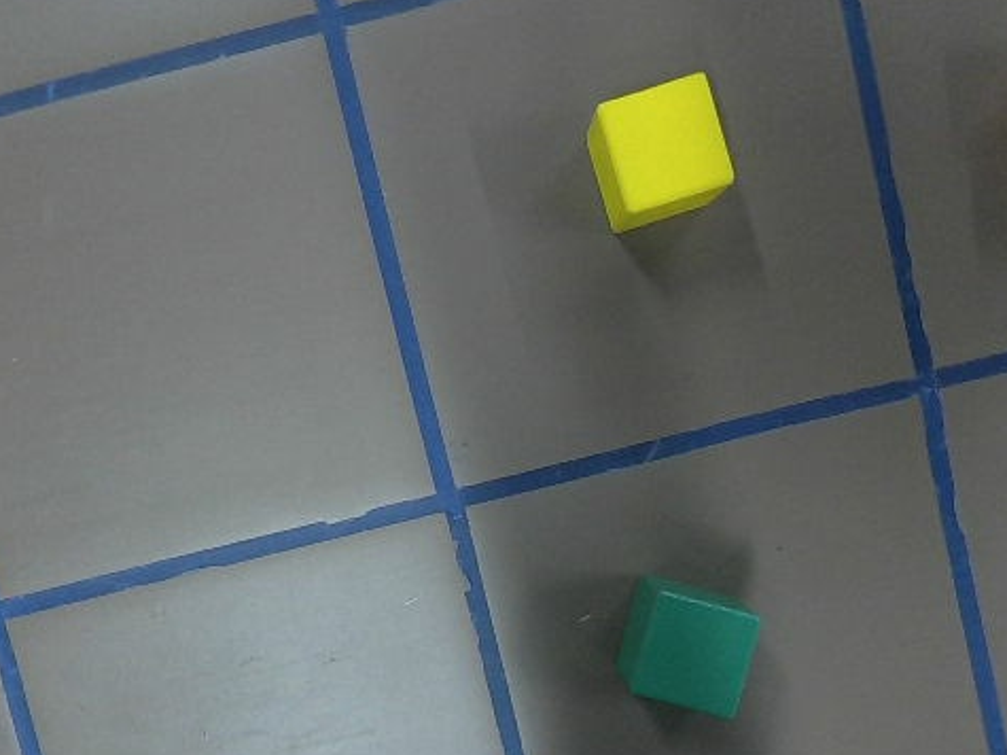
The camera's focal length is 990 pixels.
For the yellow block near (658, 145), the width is 2 in.
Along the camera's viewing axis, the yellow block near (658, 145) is 17 in out.
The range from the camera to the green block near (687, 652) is 18 in.
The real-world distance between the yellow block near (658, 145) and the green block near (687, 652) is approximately 9 in.
